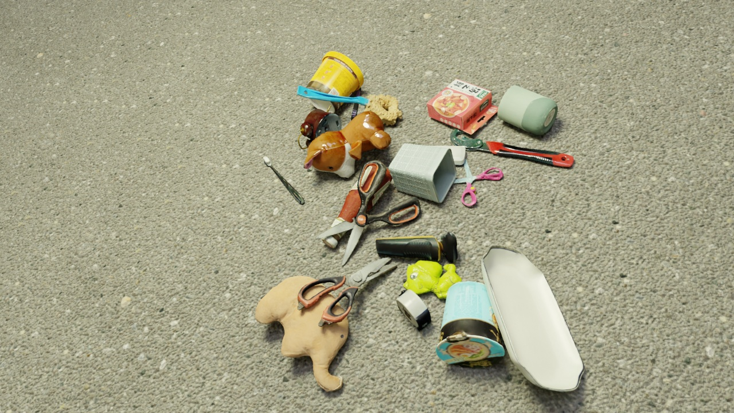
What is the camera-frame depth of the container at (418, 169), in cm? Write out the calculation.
Edges: (389, 169), (455, 169)
True size across the view ≈ 14.0 cm
Apparent size = 455 − 389 = 66 px
Focal length ≈ 530 px
Depth = focal length × true size / apparent size = 530 × 14.0 / 66 = 112.4 cm
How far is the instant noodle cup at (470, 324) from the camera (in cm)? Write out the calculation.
Edges: (470, 281), (470, 367)
True size across the view ≈ 14.6 cm
Apparent size = 367 − 281 = 86 px
Depth = focal length × true size / apparent size = 530 × 14.6 / 86 = 90.0 cm
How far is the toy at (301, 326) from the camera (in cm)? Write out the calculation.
Edges: (259, 300), (342, 384)
True size across the view ≈ 21.3 cm
Apparent size = √((342 − 259)² + (384 − 300)²) = 118 px
Depth = focal length × true size / apparent size = 530 × 21.3 / 118 = 95.7 cm
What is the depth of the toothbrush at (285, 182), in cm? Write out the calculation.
Edges: (263, 156), (303, 204)
True size across the view ≈ 14.5 cm
Apparent size = √((303 − 263)² + (204 − 156)²) = 62 px
Depth = focal length × true size / apparent size = 530 × 14.5 / 62 = 124.0 cm
